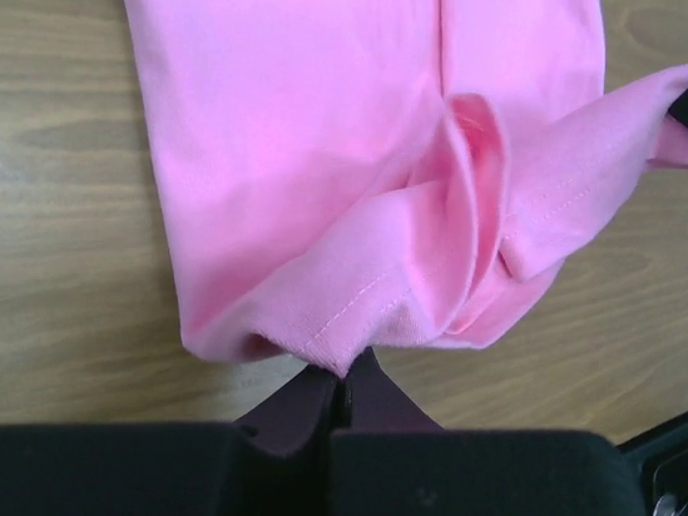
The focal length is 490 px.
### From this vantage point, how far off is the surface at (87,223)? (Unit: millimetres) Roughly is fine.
around 156 millimetres

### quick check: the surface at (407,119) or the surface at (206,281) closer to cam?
the surface at (206,281)

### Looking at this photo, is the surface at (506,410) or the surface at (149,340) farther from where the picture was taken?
the surface at (506,410)

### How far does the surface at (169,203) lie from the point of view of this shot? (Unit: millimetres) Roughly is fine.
around 163 millimetres

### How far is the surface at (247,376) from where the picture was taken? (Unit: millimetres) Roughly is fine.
around 180 millimetres

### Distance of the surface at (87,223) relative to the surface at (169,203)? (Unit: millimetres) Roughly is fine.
around 25 millimetres

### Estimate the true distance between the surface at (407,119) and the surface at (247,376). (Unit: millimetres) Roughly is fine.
around 121 millimetres

